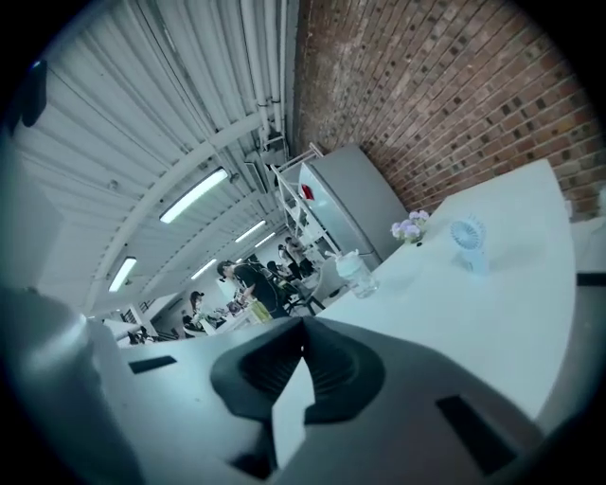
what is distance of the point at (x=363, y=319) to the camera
0.37 m

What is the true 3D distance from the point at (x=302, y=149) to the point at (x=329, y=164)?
1.38 m

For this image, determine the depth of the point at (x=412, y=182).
0.93 m

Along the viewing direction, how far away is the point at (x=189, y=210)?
2.48 m

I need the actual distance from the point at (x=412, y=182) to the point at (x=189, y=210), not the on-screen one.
3.60 m

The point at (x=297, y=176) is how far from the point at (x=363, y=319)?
1.84 m

